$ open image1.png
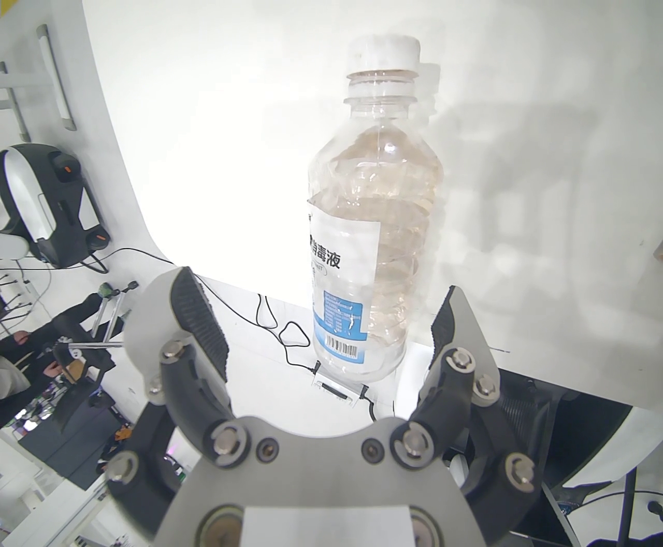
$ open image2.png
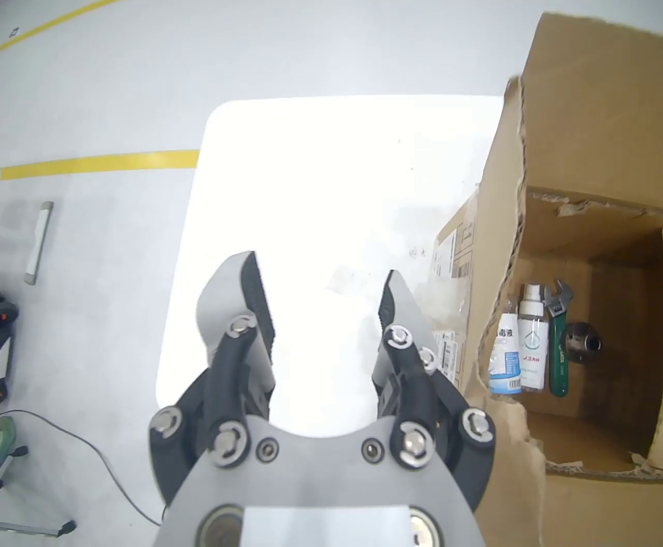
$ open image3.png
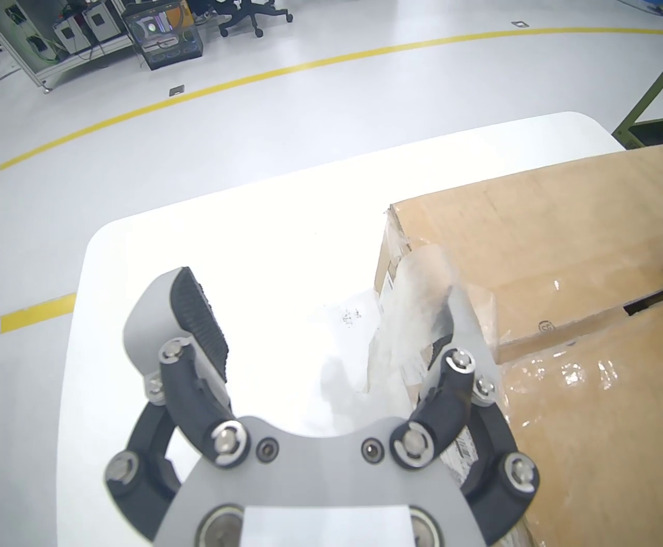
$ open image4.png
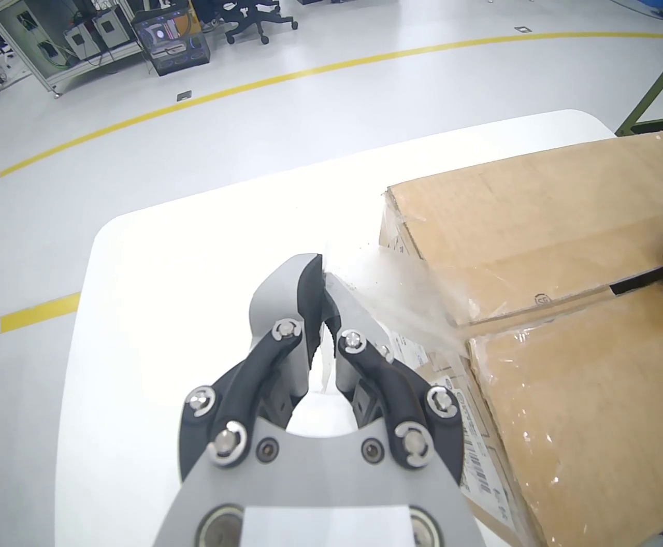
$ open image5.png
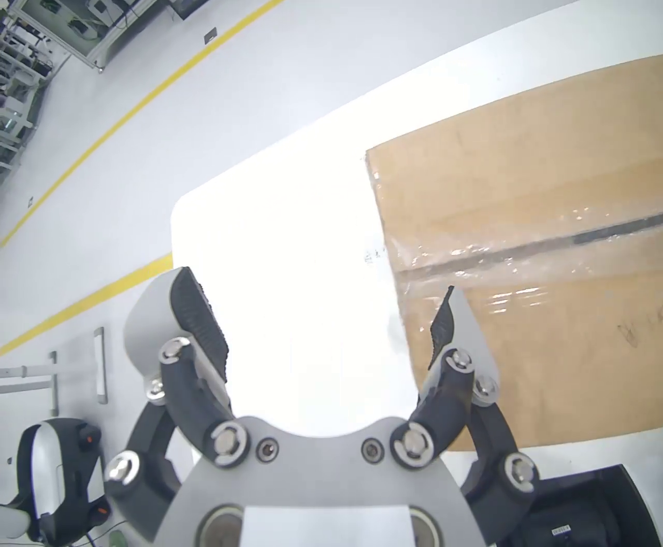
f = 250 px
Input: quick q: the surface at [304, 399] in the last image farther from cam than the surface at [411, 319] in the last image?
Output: Yep
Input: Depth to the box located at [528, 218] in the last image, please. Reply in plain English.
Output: From where the picture was taken, the box located at [528, 218] in the last image is about 159mm away.
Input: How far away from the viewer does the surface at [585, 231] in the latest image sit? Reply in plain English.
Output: Along the camera's viewing axis, the surface at [585, 231] in the latest image is 145mm out.
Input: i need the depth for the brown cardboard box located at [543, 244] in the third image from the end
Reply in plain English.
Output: The brown cardboard box located at [543, 244] in the third image from the end sits 160mm from the camera.
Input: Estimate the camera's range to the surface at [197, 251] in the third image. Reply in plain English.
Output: Relative to the camera, the surface at [197, 251] in the third image sits at a depth of 385mm.
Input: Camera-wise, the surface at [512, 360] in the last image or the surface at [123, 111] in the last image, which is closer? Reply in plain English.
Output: From the camera's viewpoint, the closer of the surface at [512, 360] in the last image and the surface at [123, 111] in the last image is the surface at [512, 360] in the last image.
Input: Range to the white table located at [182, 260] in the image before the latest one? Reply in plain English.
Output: Measured from the camera, the white table located at [182, 260] in the image before the latest one is 383mm away.
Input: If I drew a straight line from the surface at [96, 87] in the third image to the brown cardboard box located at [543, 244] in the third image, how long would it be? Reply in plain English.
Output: From the surface at [96, 87] in the third image to the brown cardboard box located at [543, 244] in the third image it is 3222mm.
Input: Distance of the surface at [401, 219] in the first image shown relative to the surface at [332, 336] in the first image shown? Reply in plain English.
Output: The straight-line distance between the surface at [332, 336] in the first image shown and the surface at [401, 219] in the first image shown is 74mm.
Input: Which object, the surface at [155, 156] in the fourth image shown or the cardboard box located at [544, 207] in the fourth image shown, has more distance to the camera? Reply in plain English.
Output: Of the surface at [155, 156] in the fourth image shown and the cardboard box located at [544, 207] in the fourth image shown, the more distant from the viewpoint is the surface at [155, 156] in the fourth image shown.
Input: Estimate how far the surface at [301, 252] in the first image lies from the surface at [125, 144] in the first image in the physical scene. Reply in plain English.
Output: Going straight from the surface at [125, 144] in the first image to the surface at [301, 252] in the first image covers 212mm.
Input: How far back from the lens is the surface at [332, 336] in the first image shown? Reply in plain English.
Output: The camera is separated from the surface at [332, 336] in the first image shown by 140mm.
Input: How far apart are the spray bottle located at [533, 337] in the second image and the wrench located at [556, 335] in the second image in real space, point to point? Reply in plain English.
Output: From the spray bottle located at [533, 337] in the second image to the wrench located at [556, 335] in the second image it is 56mm.
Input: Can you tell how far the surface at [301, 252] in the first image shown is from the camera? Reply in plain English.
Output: The surface at [301, 252] in the first image shown sits 209mm from the camera.
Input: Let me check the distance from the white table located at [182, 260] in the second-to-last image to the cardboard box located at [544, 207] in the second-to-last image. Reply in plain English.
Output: The Euclidean distance from the white table located at [182, 260] in the second-to-last image to the cardboard box located at [544, 207] in the second-to-last image measures 435mm.
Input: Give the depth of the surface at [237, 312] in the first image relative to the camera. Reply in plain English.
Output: The scene depth at the surface at [237, 312] in the first image is 1326mm.
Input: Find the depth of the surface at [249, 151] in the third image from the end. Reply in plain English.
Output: The depth of the surface at [249, 151] in the third image from the end is 1398mm.
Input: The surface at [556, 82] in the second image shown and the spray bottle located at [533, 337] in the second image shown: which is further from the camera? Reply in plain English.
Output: When the surface at [556, 82] in the second image shown and the spray bottle located at [533, 337] in the second image shown are compared by camera distance, the farther is the spray bottle located at [533, 337] in the second image shown.
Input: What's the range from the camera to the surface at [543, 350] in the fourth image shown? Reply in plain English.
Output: Measured from the camera, the surface at [543, 350] in the fourth image shown is 123mm away.
